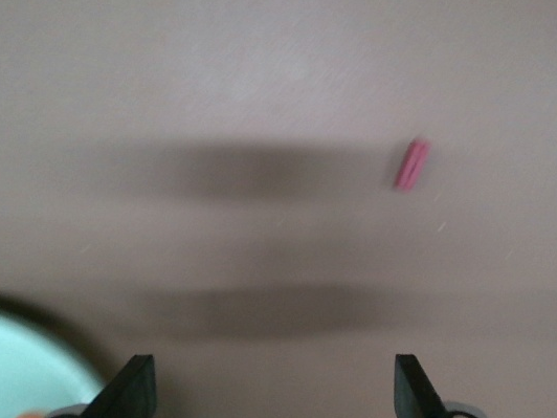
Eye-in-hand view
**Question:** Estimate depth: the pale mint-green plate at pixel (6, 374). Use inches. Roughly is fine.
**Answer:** About 9 in from the camera.

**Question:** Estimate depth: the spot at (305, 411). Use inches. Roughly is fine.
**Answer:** About 10 in from the camera.

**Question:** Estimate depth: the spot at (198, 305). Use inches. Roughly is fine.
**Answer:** About 9 in from the camera.

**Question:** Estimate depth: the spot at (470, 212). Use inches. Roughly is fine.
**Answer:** About 9 in from the camera.

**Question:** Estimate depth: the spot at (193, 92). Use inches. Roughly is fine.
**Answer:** About 8 in from the camera.

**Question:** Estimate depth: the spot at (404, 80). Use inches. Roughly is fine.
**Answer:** About 8 in from the camera.

